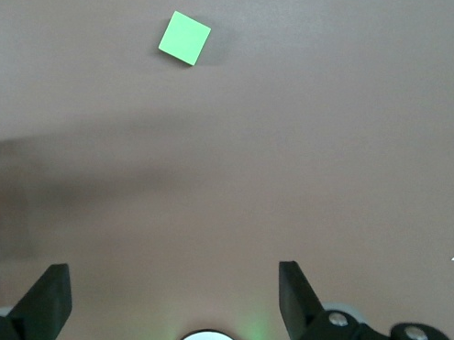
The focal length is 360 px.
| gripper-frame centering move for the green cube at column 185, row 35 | Left 0.6 centimetres / up 17.0 centimetres. |
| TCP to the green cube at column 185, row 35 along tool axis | 39.1 centimetres. |
